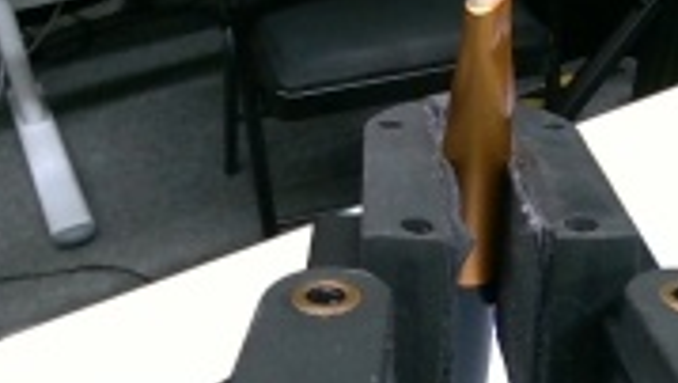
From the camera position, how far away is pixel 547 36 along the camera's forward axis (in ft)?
3.466

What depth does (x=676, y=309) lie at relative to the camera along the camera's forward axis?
71mm

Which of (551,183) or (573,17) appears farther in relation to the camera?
(573,17)

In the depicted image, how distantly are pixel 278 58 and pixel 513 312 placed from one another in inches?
36.97

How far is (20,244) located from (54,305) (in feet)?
0.549

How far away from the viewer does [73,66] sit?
1852 millimetres

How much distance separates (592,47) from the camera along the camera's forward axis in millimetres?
1470

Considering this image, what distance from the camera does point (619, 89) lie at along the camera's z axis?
1533mm

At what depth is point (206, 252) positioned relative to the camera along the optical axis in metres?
1.370

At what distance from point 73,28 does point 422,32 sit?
3.885 ft

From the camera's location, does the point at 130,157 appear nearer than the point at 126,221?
No

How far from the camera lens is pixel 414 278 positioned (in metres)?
0.081

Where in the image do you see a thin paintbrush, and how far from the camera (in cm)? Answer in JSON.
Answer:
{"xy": [482, 92], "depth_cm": 9.6}

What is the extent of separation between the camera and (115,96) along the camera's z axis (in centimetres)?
175.4

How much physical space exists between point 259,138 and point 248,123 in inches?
1.02

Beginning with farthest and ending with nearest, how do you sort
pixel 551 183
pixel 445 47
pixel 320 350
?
pixel 445 47 > pixel 551 183 > pixel 320 350

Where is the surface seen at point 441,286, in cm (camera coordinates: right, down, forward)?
(1.0, 0.9, 8.1)

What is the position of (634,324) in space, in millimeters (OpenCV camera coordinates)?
(26, 12, 71)
